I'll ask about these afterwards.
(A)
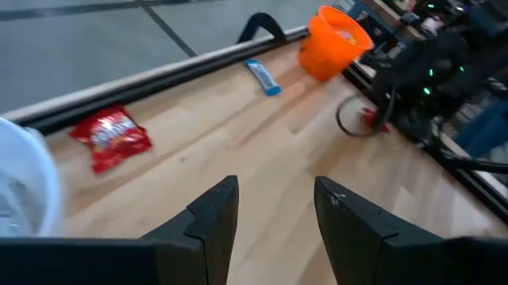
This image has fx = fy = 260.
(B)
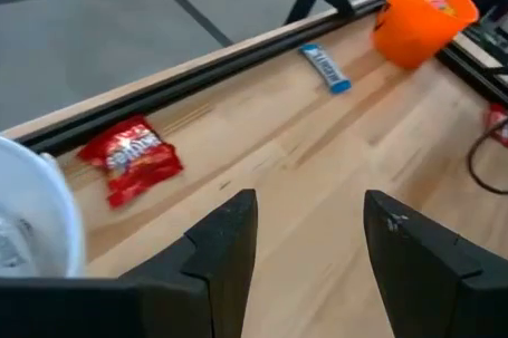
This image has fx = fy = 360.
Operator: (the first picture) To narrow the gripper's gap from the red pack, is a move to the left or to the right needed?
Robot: left
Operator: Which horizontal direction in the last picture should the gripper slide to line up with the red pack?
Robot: left
